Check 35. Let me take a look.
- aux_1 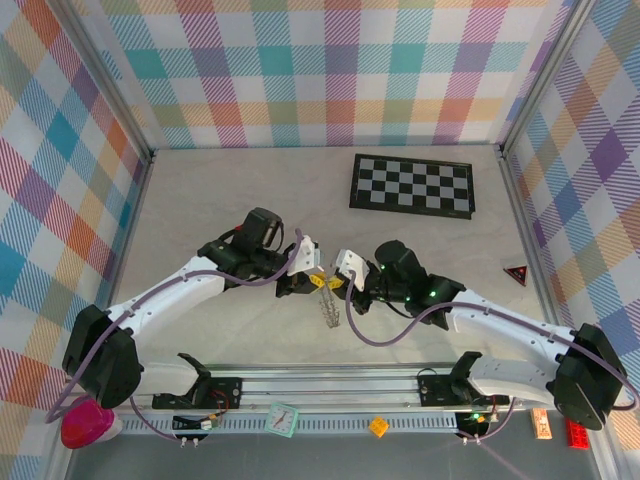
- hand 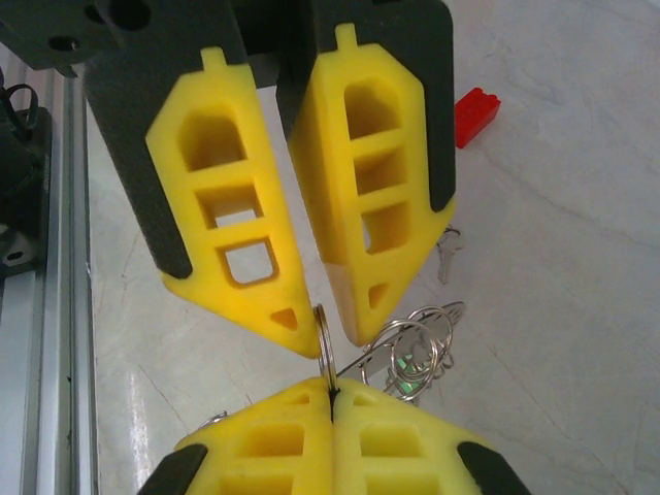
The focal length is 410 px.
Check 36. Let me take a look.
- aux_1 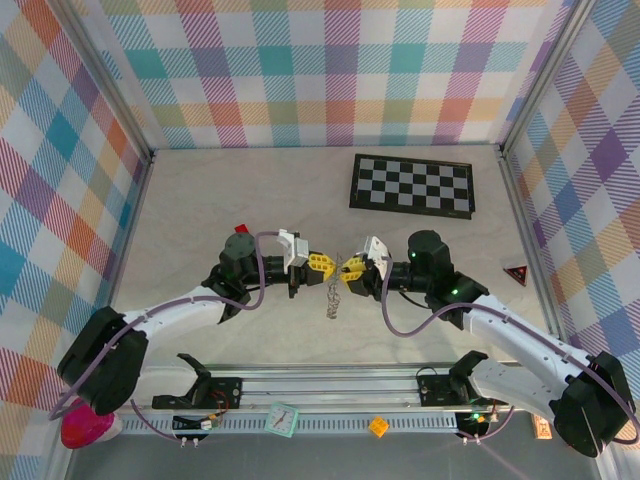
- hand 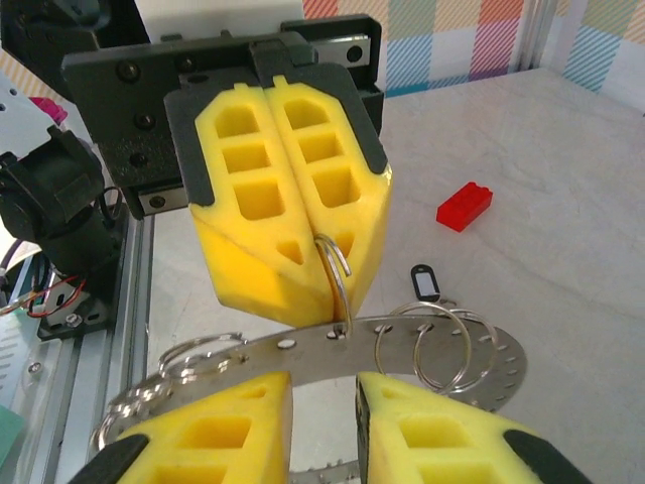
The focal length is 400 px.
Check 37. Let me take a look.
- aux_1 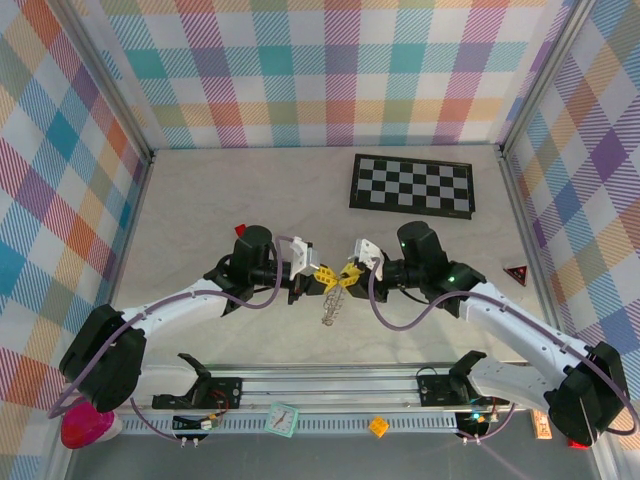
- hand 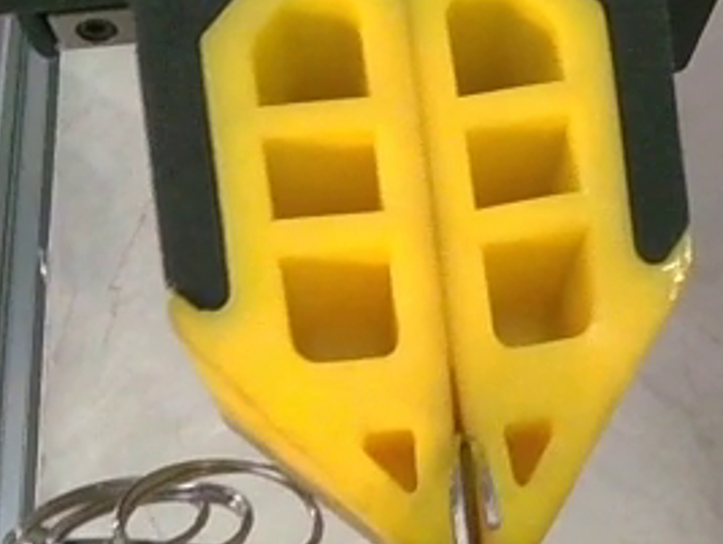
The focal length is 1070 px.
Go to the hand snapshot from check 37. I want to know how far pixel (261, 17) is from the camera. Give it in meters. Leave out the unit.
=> 0.101
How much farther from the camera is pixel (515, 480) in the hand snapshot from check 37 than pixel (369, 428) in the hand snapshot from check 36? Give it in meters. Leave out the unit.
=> 0.029
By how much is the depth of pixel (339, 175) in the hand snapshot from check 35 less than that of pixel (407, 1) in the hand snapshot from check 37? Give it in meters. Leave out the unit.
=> 0.024
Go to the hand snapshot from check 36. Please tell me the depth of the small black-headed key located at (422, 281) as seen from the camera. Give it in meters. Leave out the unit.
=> 0.384
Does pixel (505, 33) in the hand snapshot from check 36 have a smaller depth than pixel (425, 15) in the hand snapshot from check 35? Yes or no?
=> No.
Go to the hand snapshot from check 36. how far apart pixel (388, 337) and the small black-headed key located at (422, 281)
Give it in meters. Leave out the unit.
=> 0.299
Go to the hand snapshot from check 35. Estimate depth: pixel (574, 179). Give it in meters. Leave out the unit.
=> 0.356
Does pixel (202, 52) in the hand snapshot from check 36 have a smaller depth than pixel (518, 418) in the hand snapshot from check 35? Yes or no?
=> Yes.
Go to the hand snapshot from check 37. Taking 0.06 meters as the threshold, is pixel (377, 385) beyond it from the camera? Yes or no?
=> Yes.
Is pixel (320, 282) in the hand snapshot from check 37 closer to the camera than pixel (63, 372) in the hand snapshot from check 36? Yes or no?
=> Yes.
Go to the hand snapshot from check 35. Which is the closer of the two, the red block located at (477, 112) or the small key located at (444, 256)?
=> small key
